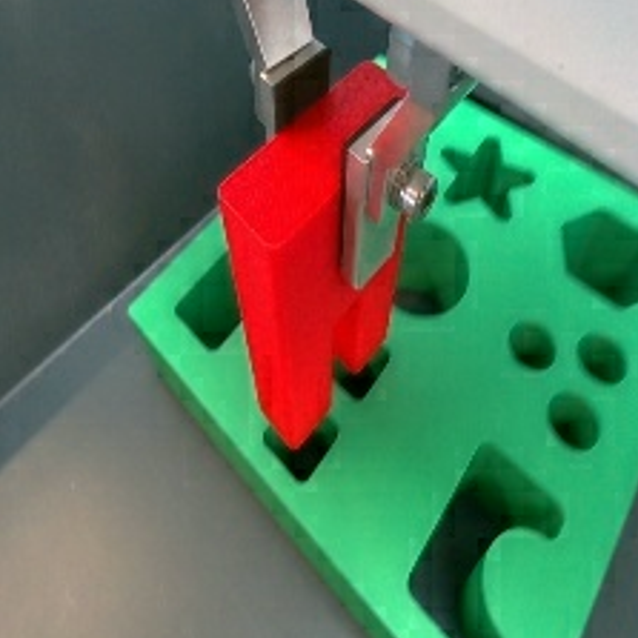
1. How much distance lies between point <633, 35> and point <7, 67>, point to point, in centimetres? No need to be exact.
28 centimetres
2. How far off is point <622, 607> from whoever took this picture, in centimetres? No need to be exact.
21 centimetres
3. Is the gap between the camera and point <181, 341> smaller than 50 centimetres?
Yes
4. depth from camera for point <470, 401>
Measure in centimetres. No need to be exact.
21 centimetres
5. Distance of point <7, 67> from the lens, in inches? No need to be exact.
9 inches
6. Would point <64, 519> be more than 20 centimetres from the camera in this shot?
Yes
